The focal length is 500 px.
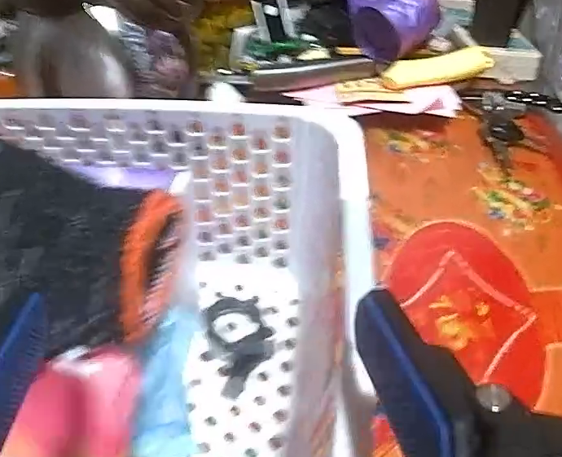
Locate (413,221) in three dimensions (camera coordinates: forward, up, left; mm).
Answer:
(364, 3, -99)

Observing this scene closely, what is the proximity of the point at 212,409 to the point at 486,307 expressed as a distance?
0.603ft

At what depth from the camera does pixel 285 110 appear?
0.249 meters

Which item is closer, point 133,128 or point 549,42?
point 133,128

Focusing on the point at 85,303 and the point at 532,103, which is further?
the point at 532,103

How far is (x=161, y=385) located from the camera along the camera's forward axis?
0.194m

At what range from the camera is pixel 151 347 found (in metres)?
0.180

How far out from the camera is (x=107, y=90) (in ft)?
1.099

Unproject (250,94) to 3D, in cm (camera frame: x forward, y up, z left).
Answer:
(46.9, 12.9, 2.8)

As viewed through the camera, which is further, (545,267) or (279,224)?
(545,267)

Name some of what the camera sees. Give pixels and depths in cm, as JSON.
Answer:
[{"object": "orange cuff", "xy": [155, 254], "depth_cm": 16.9}, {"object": "red-and-orange floral tablecloth", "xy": [476, 279], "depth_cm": 32.6}]

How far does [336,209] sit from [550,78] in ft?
1.905

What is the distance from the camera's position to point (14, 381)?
93 mm

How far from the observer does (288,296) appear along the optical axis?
0.305 meters

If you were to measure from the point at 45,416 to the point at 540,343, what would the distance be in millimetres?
283

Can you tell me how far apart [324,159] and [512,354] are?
17.4 cm

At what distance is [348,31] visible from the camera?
1.631ft

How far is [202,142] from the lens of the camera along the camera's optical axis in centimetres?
26.3
